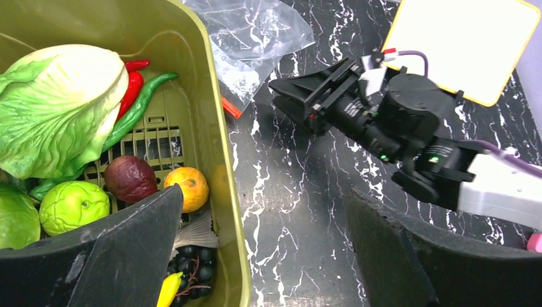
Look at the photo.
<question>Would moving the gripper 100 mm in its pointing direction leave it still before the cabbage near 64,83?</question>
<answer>yes</answer>
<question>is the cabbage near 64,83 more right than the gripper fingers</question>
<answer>no</answer>
